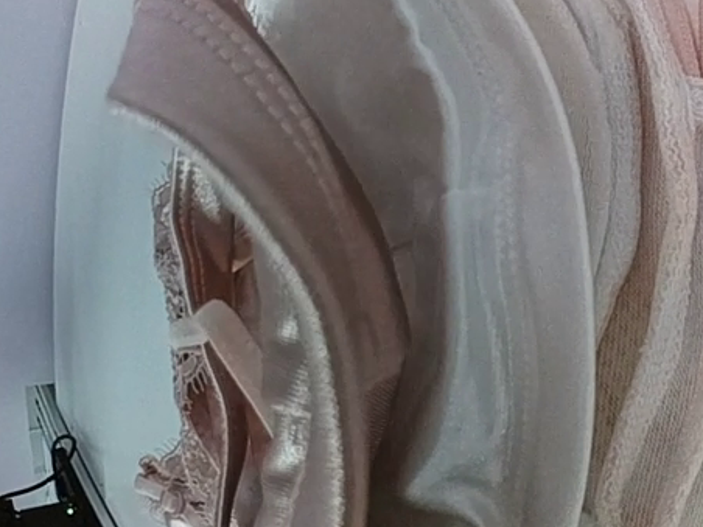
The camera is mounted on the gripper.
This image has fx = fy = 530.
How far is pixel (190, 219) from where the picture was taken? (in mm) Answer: 136
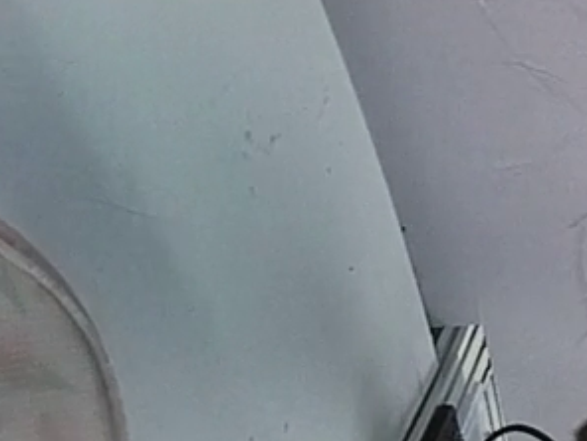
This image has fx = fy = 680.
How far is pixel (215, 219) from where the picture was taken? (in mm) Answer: 370
